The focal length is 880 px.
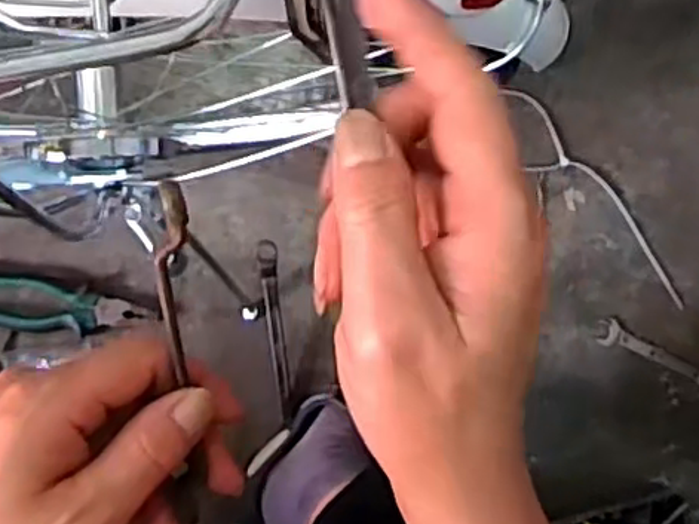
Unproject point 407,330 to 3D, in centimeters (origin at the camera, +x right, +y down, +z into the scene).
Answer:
(1.6, 1.9, 24.0)

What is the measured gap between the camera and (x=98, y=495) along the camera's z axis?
0.296 metres

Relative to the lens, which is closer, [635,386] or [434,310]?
[434,310]

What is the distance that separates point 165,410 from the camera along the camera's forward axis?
0.317 metres

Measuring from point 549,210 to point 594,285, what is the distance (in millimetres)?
95

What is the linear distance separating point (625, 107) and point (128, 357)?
78.1cm

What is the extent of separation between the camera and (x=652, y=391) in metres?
0.954

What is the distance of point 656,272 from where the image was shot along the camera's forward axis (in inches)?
37.93

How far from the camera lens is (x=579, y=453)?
37.60 inches

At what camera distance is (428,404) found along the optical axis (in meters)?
0.246

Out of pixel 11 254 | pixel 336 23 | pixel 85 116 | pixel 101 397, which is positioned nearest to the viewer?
pixel 336 23

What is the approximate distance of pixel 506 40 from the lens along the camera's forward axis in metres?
0.448

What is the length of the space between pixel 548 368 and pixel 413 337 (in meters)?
0.735

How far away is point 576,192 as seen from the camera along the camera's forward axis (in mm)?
960

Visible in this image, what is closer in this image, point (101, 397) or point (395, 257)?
point (395, 257)

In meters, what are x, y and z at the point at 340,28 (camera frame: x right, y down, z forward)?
(-0.003, -0.070, 0.267)

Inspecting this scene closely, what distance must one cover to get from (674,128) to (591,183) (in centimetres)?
10.6

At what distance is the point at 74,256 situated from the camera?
34.02 inches

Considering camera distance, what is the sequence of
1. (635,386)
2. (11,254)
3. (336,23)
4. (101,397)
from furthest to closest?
(635,386) → (11,254) → (101,397) → (336,23)

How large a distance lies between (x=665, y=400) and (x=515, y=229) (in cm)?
78.3

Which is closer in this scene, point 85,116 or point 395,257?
point 395,257

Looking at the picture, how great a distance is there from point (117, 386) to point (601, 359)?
0.726 m

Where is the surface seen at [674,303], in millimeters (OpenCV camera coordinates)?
(347, 45, 960)
